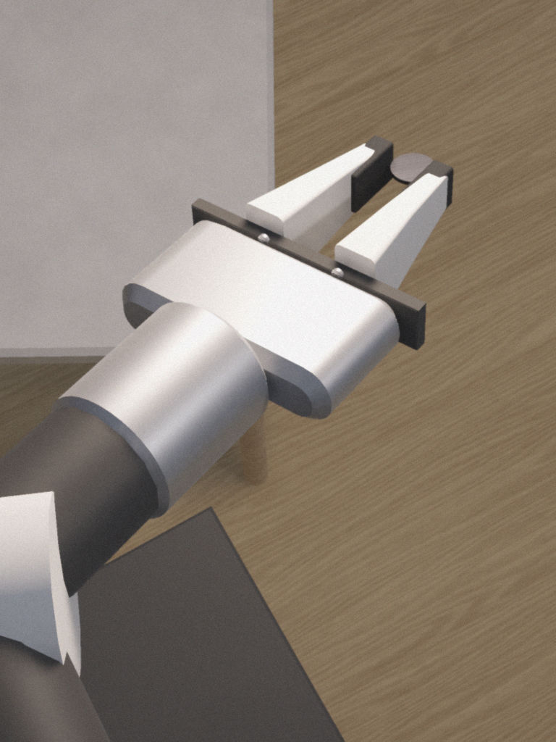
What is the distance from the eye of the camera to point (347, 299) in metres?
0.56

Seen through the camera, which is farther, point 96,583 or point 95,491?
point 96,583

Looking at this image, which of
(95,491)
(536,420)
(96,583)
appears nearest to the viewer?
(95,491)

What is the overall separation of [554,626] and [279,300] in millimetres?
1251

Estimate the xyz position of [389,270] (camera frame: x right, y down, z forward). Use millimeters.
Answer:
(42, -37, 579)

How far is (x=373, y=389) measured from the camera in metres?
1.82

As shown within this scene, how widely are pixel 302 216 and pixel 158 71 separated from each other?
894 mm

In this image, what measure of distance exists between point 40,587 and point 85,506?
4.1 centimetres

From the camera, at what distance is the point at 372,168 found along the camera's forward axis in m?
0.62

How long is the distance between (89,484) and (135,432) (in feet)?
0.08

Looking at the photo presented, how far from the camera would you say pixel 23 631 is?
17.89 inches

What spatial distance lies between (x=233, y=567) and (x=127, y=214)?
23.82 inches

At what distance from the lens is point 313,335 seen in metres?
0.54

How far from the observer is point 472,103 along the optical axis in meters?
1.95

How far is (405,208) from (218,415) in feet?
0.40

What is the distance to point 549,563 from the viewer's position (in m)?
1.75

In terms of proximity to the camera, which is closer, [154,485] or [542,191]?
[154,485]

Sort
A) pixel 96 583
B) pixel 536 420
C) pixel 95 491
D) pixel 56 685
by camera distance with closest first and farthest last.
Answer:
pixel 56 685 → pixel 95 491 → pixel 96 583 → pixel 536 420

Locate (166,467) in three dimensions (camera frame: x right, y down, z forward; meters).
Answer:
(-0.037, 0.031, 0.507)

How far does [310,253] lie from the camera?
57.7 cm

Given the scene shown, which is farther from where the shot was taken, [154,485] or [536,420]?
[536,420]

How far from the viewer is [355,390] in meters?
1.82

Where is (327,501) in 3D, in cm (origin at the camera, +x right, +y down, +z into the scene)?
(5.7, 14.9, 178.0)
